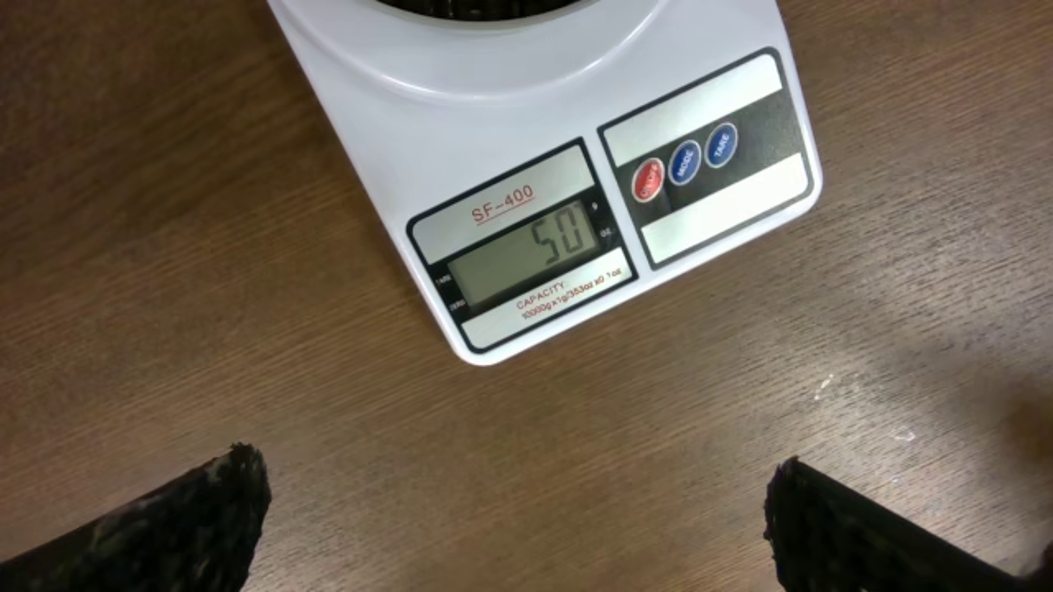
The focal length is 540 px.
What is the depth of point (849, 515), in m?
0.077
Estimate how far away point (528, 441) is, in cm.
22.1
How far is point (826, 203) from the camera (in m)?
0.215
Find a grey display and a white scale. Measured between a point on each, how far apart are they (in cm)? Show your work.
Grey display: pixel (550, 244), depth ≈ 19.0 cm
White scale: pixel (579, 142), depth ≈ 18.1 cm
Offset across the image ≈ 3.5 cm
Depth offset = 19.0 − 18.1 = 0.9 cm
Total distance = √(offset across the image² + depth offset²) = √(3.5² + 0.9²) = 3.6 cm
